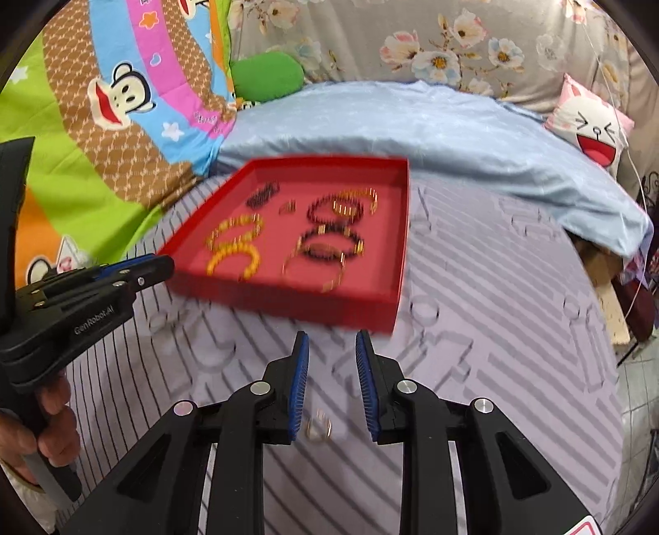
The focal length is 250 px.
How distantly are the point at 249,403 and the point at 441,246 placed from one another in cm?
24.5

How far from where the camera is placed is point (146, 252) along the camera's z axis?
0.308m

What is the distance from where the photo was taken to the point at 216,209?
0.303 metres

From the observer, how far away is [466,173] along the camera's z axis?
1.295 ft

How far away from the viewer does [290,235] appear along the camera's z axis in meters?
0.291

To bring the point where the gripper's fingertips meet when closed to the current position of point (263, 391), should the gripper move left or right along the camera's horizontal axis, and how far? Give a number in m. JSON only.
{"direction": "left", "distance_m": 0.023}

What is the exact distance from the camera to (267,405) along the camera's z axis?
7.2cm

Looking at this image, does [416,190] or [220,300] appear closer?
[220,300]

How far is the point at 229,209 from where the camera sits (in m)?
0.329

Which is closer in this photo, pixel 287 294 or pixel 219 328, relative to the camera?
pixel 287 294

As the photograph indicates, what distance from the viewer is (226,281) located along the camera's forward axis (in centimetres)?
18.9

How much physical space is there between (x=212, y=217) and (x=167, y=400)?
0.743 feet

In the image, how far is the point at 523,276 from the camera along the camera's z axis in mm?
213

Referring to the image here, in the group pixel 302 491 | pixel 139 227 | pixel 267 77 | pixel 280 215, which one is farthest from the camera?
pixel 267 77

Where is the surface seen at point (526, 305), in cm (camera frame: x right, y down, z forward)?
(18.7, 2.7, 19.1)

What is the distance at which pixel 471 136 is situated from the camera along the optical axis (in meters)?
0.429

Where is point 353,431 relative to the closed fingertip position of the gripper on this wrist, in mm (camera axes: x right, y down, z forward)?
(14, 67, 19)

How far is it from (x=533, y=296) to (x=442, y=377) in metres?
0.136

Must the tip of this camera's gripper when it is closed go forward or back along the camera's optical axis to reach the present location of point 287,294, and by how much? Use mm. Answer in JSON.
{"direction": "forward", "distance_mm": 50}

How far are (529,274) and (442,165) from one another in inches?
10.80

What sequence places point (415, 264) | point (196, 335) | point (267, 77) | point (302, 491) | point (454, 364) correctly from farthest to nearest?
point (267, 77), point (415, 264), point (196, 335), point (454, 364), point (302, 491)

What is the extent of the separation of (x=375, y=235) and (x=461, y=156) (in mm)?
276

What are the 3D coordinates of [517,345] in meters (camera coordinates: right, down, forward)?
(0.157, 0.058, 0.167)

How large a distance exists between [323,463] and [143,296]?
0.887ft

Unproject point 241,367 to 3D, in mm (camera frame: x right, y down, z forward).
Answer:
(-72, 72, 187)

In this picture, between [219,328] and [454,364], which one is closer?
[454,364]

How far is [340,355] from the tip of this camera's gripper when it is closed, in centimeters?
6.2
